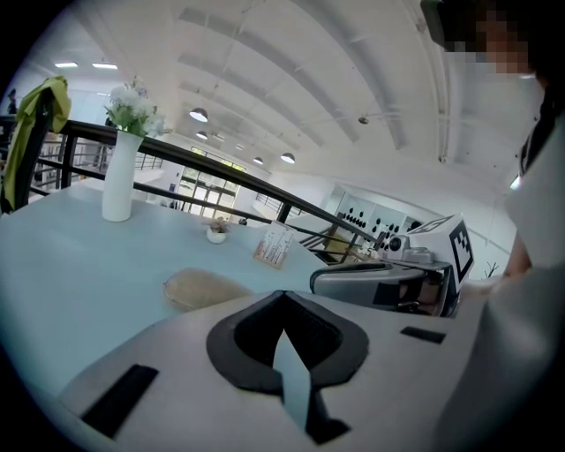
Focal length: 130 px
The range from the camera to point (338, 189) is 505 cm.
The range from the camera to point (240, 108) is 341 cm.
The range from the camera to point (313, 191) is 504 cm.
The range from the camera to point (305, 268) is 51 cm.
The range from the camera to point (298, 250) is 68 cm.
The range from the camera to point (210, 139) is 473 cm.
